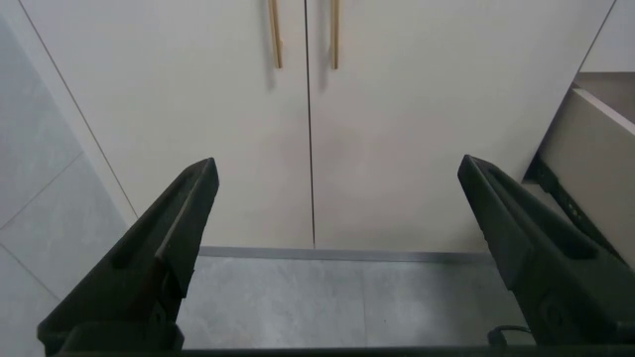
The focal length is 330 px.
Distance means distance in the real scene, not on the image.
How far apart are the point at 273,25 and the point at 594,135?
1.363 ft

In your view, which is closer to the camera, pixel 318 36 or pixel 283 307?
pixel 318 36

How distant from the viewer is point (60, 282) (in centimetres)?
50.3

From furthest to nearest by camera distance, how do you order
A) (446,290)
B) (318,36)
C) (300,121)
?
(446,290), (300,121), (318,36)

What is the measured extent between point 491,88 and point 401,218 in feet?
0.90

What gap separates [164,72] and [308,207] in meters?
0.32

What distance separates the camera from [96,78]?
1.467 ft

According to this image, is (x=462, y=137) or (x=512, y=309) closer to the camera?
(x=462, y=137)

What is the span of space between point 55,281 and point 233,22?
46.5cm

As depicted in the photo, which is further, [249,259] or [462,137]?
[249,259]

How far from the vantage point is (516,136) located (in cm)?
47.8

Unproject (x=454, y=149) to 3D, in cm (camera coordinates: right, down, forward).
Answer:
(21.3, -5.0, 49.9)

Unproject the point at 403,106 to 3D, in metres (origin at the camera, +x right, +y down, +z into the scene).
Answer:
(0.123, -0.105, 0.457)

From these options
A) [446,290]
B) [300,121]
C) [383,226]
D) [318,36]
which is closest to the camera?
[318,36]

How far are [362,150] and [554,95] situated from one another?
26.6 centimetres

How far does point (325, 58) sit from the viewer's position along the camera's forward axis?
1.366 ft

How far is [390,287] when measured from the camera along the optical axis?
28.82 inches

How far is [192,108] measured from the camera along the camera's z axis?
47.2 centimetres

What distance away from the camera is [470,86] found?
0.43m

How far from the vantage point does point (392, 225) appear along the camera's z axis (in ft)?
2.05

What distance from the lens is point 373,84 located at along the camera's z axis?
43.8cm

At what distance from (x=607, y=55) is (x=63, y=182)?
2.515 ft

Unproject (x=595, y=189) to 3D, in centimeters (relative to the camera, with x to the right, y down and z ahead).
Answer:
(35.2, 1.1, 40.5)
